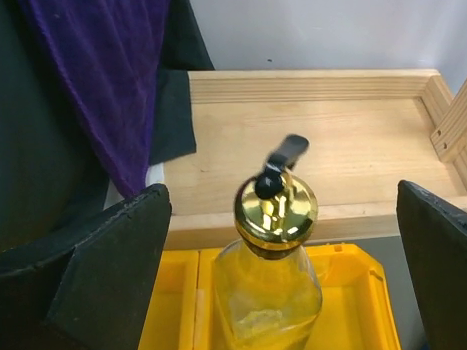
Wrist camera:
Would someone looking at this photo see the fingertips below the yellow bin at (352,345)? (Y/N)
N.
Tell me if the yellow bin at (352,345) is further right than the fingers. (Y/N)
Y
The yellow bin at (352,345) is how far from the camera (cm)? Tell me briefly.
Around 36.7 cm.
